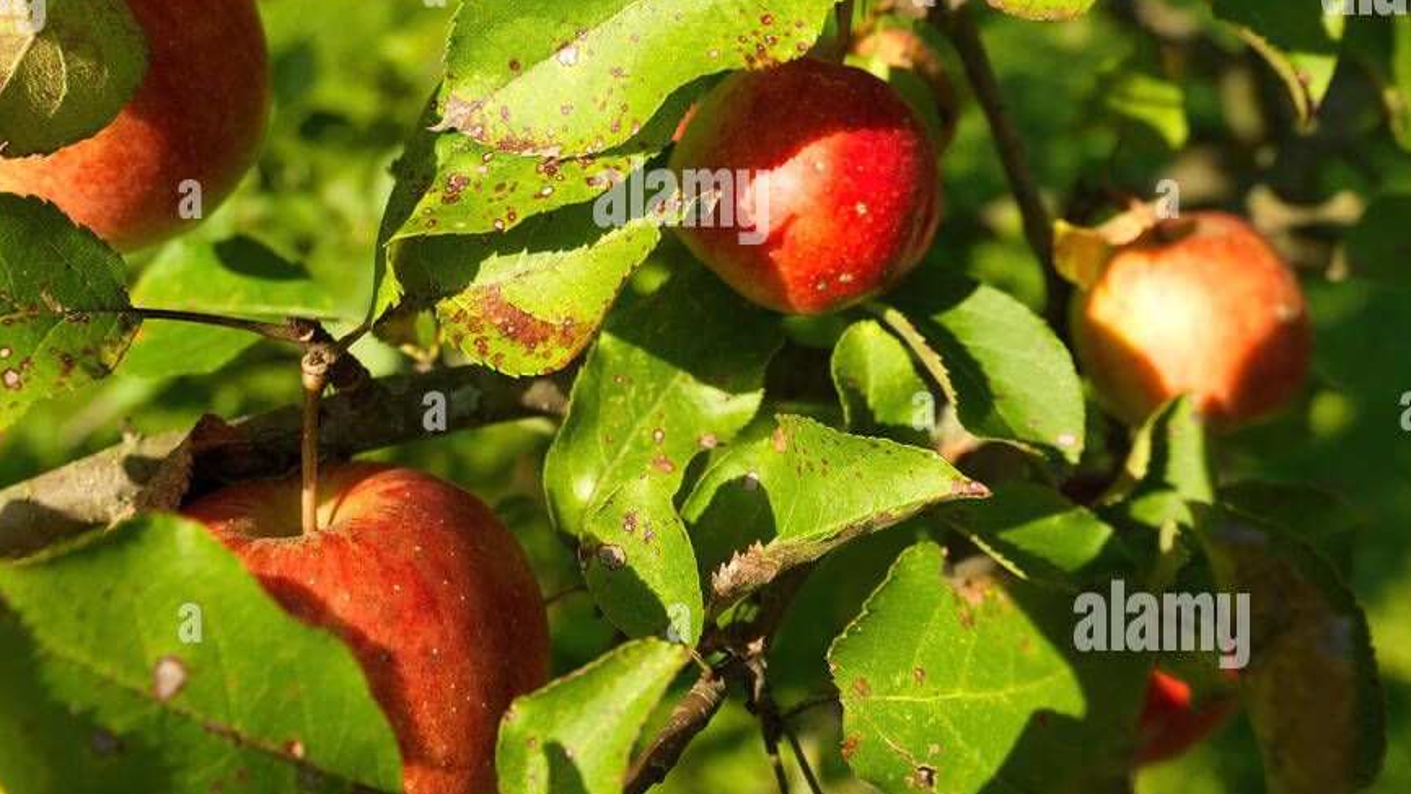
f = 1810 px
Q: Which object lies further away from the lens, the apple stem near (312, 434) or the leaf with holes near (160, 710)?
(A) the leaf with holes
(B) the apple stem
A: (B) the apple stem
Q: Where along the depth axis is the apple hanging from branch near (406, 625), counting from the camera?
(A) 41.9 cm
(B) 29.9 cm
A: (B) 29.9 cm
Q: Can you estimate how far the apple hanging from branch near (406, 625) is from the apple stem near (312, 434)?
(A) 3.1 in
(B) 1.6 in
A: (B) 1.6 in
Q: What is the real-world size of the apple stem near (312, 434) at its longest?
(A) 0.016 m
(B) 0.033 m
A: (B) 0.033 m
